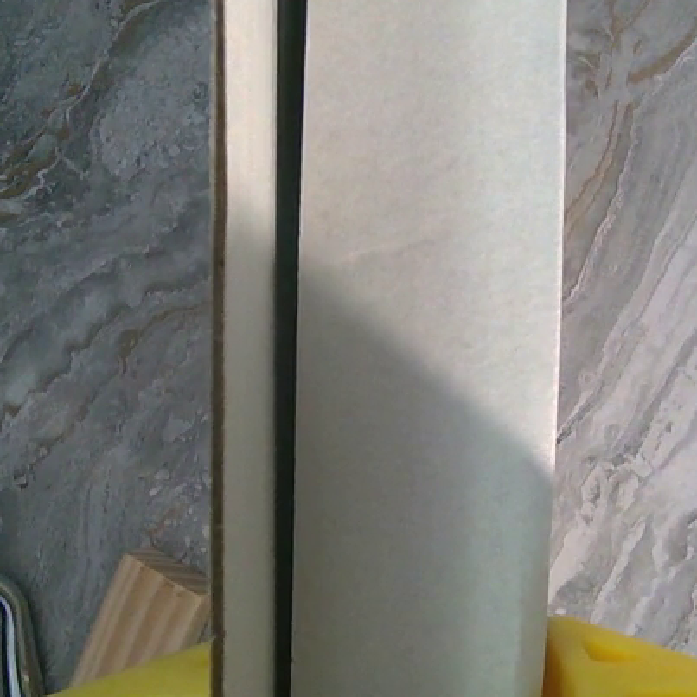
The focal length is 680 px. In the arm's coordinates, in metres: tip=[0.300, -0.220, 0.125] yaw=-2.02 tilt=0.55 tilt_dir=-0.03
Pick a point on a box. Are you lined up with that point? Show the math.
Box: pixel (429, 334)
Going straight down, the gripper lands at: (412, 659)
Error right in the image ≈ 0.008 m
Error up in the image ≈ 0.041 m
Image right, in the arm's axes = (cos(yaw), sin(yaw)) = (cos(-2.02), sin(-2.02)) = (-0.434, -0.901)
Image up, in the arm's axes = (-sin(yaw), cos(yaw)) = (0.901, -0.434)
Move = error right * image right + error up * image up = 0.008 * (-0.434, -0.901) + 0.041 * (0.901, -0.434) = (0.033, -0.025) m
Goal = tip + move = (0.300, -0.220) + (0.033, -0.025) = (0.333, -0.245) m
Distance to move = sqrt(0.033^2 + (-0.025)^2) = 0.041 m
Lined up (within 0.02 m)? 0.041 >= 0.02, so no
